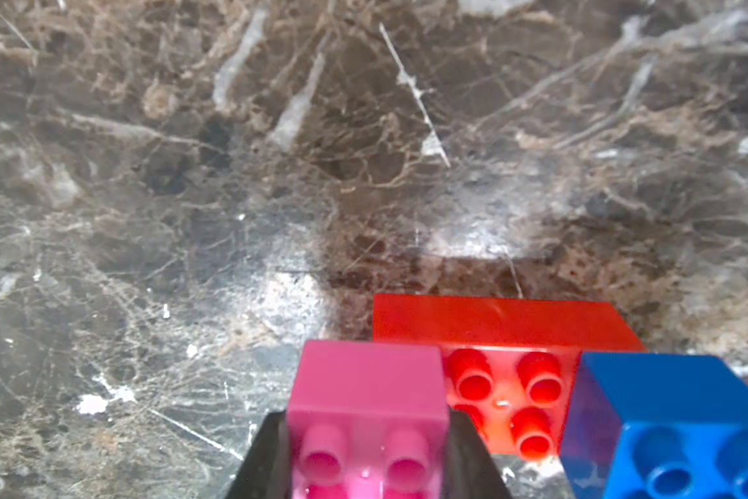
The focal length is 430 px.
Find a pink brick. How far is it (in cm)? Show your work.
Location: (366, 408)
Edges: (291, 440), (444, 449)
Size in the image = √((444 - 291)² + (449 - 440)²) = 153 px
Actual size ≈ 3.0 cm
Depth = focal length × actual size / size in the image = 430 × 3.0 / 153 = 8.4 cm
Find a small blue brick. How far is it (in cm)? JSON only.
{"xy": [673, 446], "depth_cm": 8.0}
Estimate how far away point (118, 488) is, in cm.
15.0
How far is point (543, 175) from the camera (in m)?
0.107
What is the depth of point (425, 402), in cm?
8.6
